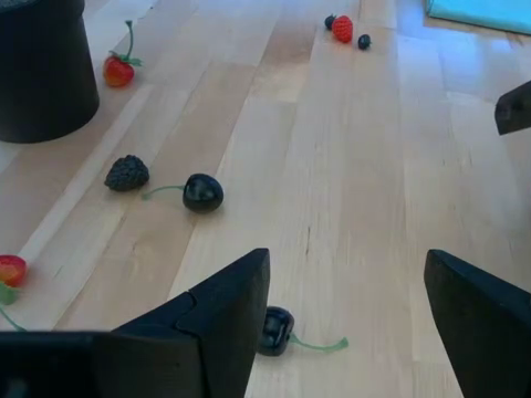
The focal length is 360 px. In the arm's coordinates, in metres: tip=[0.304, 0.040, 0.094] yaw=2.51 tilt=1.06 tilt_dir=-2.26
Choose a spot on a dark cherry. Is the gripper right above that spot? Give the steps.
Dark cherry: pixel (273, 330)
Spot straight below the gripper: (318, 365)
Gap right in the image ≈ -0.024 m
Gap up in the image ≈ 0.011 m
Image right, in the arm's axes = (cos(yaw), sin(yaw)) = (cos(2.51), sin(2.51)) = (-0.807, 0.590)
Image up, in the arm's axes = (-sin(yaw), cos(yaw)) = (-0.590, -0.807)
Move = gap right × image right + gap up × image up = -0.024 × (-0.807, 0.590) + 0.011 × (-0.590, -0.807) = (0.013, -0.023) m
Goal = tip + move = (0.304, 0.040) + (0.013, -0.023) = (0.317, 0.017) m
Distance to move = √(0.013² + (-0.023)²) = 0.026 m
Lined up (within 0.02 m)? 0.026 ≥ 0.02, so no
